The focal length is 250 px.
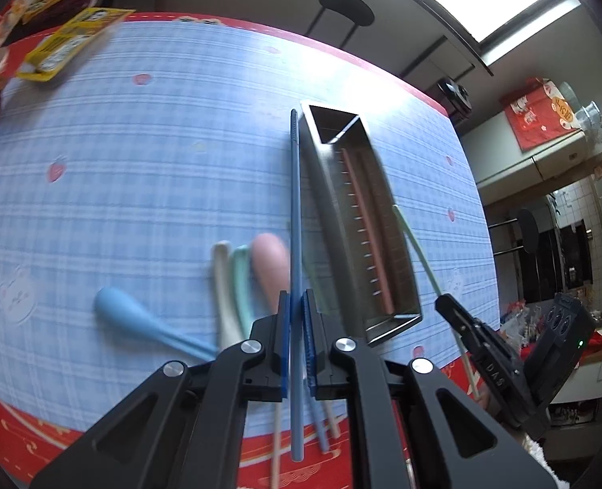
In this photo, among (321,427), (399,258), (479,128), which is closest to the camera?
(321,427)

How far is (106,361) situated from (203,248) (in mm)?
146

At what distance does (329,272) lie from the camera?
0.877ft

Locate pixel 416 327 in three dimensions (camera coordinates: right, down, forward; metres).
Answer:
(0.163, 0.117, 0.308)

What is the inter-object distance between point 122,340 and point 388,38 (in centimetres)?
153.0

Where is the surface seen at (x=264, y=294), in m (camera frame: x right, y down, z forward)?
(-0.035, 0.047, 0.231)

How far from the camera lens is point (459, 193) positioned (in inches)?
18.01

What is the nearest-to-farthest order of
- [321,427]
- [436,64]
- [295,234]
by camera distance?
[295,234], [321,427], [436,64]

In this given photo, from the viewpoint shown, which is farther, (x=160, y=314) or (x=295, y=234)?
(x=160, y=314)

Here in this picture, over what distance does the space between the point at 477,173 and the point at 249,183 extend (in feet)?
6.171

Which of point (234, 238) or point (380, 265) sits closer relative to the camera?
point (234, 238)

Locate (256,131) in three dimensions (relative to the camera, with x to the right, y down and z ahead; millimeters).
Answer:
(-52, -135, 270)

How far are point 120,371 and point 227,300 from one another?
12.6 centimetres

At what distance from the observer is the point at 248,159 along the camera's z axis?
257 millimetres

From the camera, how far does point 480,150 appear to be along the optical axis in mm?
1390

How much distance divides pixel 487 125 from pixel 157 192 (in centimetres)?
206.8

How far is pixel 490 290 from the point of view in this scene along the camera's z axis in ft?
1.448

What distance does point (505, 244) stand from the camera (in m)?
2.240

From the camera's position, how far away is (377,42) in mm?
946

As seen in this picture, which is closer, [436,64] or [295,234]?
[295,234]

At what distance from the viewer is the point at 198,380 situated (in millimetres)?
68

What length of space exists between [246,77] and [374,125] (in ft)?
0.737

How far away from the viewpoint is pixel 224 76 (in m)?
0.269
